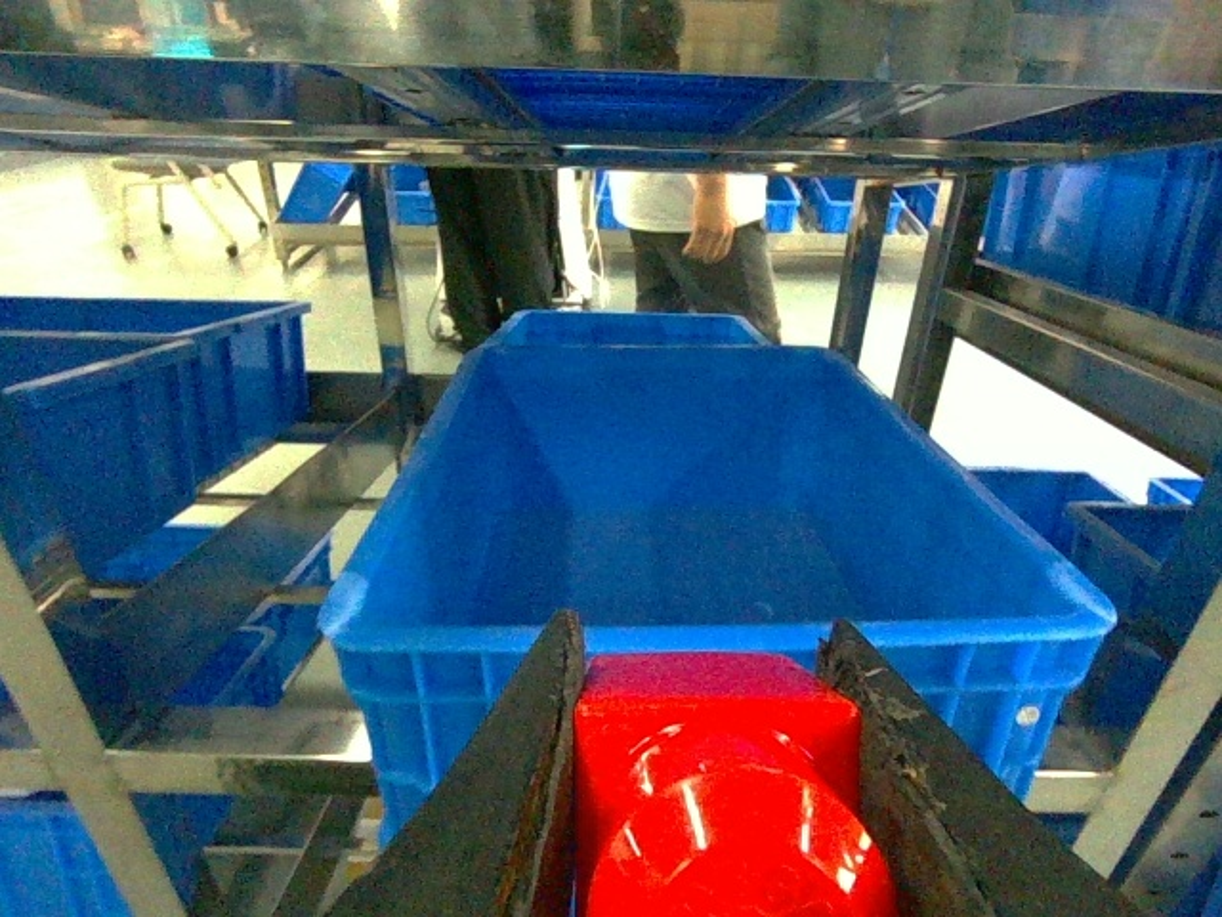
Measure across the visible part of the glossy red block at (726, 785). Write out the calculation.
True size ≈ 2.8 cm
Opposite edges: (577, 785), (858, 785)
Apparent size = 858 - 577 = 281 px
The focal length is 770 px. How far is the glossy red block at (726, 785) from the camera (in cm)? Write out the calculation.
Depth = focal length * true size / apparent size = 770 * 2.8 / 281 = 7.7 cm
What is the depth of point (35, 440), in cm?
57.2
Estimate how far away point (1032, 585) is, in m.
0.349
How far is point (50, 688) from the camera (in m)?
0.444
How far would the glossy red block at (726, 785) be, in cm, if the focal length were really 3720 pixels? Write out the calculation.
Depth = focal length * true size / apparent size = 3720 * 2.8 / 281 = 37.1 cm
